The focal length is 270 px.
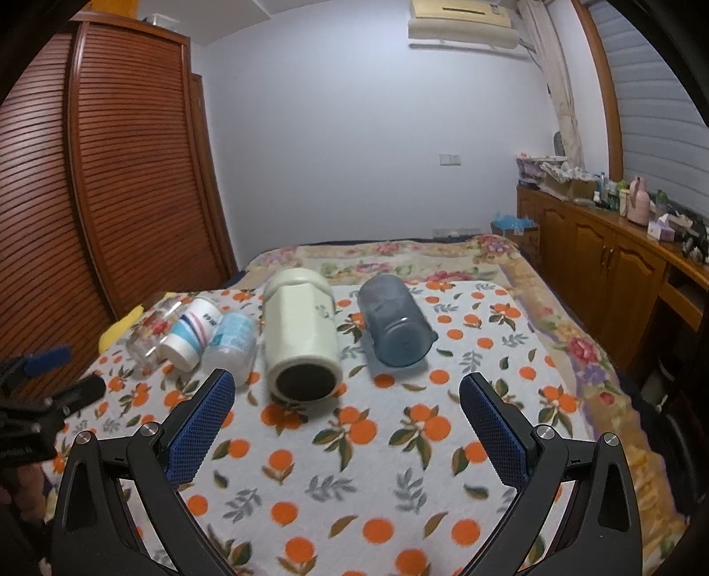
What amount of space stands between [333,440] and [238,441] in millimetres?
89

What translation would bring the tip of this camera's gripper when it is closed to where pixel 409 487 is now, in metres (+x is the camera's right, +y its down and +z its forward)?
(0.045, 0.108, 0.033)

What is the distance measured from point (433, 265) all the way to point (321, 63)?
6.008 feet

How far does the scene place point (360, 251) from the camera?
139.3cm

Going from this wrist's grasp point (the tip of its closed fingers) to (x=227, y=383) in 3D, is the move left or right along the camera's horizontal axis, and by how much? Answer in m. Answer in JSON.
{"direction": "left", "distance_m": 0.052}

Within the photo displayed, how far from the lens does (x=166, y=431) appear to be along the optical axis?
0.204 ft

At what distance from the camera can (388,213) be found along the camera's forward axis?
2.132 m

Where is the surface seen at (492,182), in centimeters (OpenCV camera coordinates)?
(117.6, -90.7, 186.7)

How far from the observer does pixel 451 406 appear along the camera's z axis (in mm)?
225

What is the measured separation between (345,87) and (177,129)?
1352 mm

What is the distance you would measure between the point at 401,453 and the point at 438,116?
2213 millimetres

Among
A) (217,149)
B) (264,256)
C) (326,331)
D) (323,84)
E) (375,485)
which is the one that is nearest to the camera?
(375,485)

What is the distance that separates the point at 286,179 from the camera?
6.833ft

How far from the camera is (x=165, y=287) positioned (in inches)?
37.56

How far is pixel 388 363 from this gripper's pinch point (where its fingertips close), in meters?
0.152

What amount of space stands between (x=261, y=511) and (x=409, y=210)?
2.190 meters

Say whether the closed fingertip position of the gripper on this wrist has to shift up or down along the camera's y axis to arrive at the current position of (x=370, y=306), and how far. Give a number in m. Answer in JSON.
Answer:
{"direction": "up", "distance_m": 0.022}

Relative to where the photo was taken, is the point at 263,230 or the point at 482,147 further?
the point at 263,230

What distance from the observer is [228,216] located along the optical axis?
229.2 centimetres

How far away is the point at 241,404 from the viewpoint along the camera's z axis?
0.831 feet

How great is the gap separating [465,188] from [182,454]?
230.5 centimetres

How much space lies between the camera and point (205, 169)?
1174 mm

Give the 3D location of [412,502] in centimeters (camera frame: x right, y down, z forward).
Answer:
(4.7, 15.1, 15.1)

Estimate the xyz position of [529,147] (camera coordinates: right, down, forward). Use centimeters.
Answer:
(151.2, -121.2, 165.0)

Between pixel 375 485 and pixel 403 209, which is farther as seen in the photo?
pixel 403 209

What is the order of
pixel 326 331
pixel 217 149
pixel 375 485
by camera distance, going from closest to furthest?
pixel 375 485, pixel 326 331, pixel 217 149

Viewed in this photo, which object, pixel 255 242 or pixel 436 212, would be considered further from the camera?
pixel 255 242
